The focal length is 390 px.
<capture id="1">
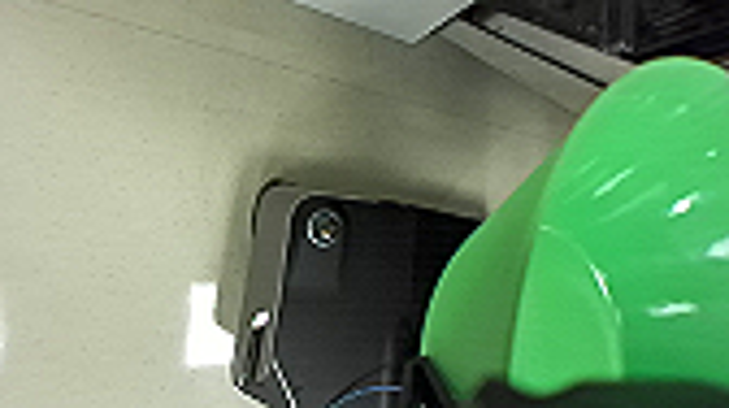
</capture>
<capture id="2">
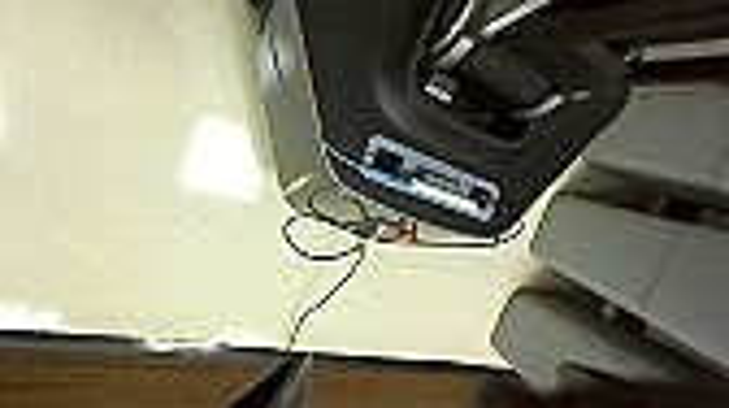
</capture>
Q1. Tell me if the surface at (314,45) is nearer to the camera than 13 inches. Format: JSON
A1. {"answer": false}

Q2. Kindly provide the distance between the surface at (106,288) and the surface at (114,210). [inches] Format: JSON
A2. {"answer_in": 6.0}

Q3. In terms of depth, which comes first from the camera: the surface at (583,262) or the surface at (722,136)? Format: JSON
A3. {"answer": "surface at (722,136)"}

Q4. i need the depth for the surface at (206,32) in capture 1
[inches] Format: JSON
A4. {"answer_in": 32.0}

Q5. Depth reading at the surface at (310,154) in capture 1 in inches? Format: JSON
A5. {"answer_in": 35.4}

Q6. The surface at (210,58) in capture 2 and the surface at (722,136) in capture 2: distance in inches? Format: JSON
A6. {"answer_in": 40.6}

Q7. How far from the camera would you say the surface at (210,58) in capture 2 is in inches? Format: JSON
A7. {"answer_in": 28.1}

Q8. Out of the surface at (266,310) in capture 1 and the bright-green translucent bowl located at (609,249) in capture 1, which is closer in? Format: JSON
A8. {"answer": "bright-green translucent bowl located at (609,249) in capture 1"}

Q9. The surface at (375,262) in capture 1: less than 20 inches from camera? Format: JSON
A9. {"answer": false}

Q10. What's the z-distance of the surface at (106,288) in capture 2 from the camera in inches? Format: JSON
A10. {"answer_in": 29.4}

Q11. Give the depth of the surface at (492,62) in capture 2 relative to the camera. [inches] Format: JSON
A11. {"answer_in": 17.1}

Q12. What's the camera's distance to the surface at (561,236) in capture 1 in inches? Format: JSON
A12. {"answer_in": 8.2}

